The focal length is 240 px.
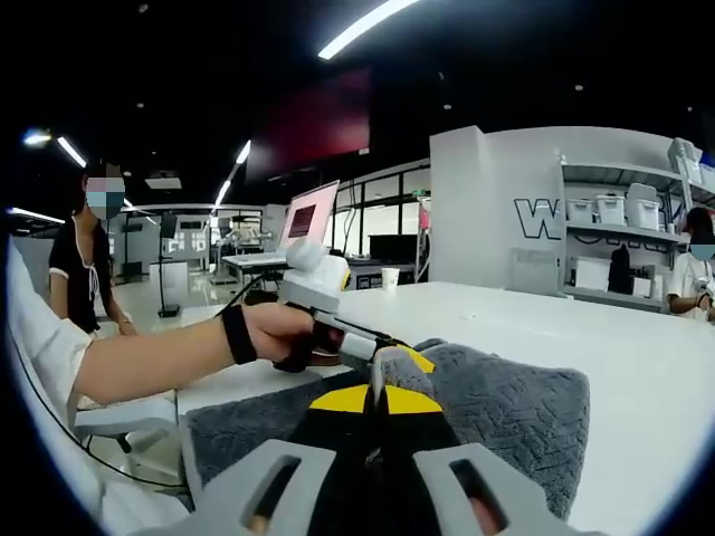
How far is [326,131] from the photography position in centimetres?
61.8

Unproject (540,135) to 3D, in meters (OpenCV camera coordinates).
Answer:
(2.057, -1.745, 1.902)

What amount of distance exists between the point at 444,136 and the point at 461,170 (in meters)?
0.585

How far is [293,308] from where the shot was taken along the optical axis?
0.235 meters

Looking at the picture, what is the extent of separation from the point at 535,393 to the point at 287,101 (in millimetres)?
1099

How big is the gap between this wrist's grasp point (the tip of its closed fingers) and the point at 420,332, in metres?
0.327

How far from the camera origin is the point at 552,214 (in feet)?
6.629

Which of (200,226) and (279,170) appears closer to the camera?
(279,170)

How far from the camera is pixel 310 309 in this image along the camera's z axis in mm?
242

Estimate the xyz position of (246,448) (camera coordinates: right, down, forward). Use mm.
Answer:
(-88, 119, 117)

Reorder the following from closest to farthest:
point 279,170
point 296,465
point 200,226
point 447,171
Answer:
point 296,465, point 279,170, point 447,171, point 200,226

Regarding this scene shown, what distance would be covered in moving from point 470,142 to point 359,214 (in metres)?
2.950

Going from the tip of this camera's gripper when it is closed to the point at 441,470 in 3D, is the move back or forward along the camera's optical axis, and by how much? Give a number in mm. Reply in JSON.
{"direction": "back", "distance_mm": 79}

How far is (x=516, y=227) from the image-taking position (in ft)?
7.749

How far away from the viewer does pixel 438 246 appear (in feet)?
9.360

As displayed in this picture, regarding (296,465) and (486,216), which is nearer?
(296,465)

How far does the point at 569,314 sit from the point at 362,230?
178.75 inches

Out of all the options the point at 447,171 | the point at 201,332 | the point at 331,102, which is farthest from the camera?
the point at 447,171

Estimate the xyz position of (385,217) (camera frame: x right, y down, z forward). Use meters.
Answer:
(0.293, -1.183, 4.392)

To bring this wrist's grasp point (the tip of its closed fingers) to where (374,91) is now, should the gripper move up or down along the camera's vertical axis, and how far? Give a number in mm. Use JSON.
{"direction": "up", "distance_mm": 634}

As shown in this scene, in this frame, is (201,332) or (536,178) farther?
(536,178)

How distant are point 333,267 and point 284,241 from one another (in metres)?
0.709

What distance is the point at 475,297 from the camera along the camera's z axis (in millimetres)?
835

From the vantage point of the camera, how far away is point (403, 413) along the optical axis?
0.272 ft

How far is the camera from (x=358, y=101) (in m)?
0.556

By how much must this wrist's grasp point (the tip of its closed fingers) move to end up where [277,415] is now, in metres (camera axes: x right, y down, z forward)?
(-0.090, 0.061, 0.037)

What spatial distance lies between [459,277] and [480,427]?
272.0 cm
